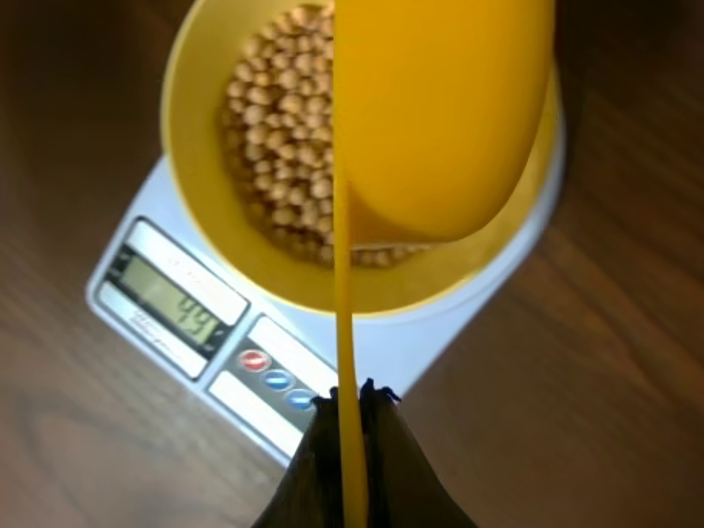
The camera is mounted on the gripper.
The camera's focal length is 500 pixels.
[INFO] estimated depth of the point at [446, 439]: 249 millimetres
[INFO] the point at [598, 220] depth: 223 millimetres
[INFO] the point at [652, 133] z-depth: 214 millimetres
[INFO] lens-to-point at [547, 226] distance: 226 millimetres
